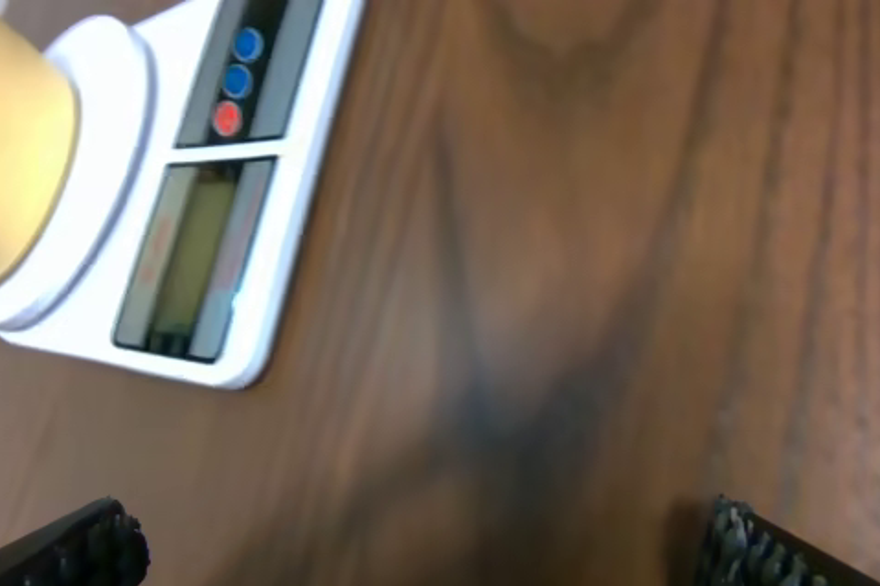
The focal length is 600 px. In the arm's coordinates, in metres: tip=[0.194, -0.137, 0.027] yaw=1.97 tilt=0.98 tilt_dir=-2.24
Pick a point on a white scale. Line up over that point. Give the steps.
White scale: pixel (146, 287)
Where the gripper would land: (524, 546)
Error right in the image ≈ -0.123 m
Error up in the image ≈ 0.081 m
Image right, in the arm's axes = (cos(yaw), sin(yaw)) = (cos(1.97), sin(1.97)) = (-0.389, 0.921)
Image up, in the arm's axes = (-sin(yaw), cos(yaw)) = (-0.921, -0.389)
Move = error right × image right + error up × image up = -0.123 × (-0.389, 0.921) + 0.081 × (-0.921, -0.389) = (-0.027, -0.145) m
New position = tip + move = (0.194, -0.137) + (-0.027, -0.145) = (0.167, -0.282) m
Distance to move = √((-0.027)² + (-0.145)²) = 0.147 m
Lined up before the move (within 0.02 m)? 0.147 ≥ 0.02, so no
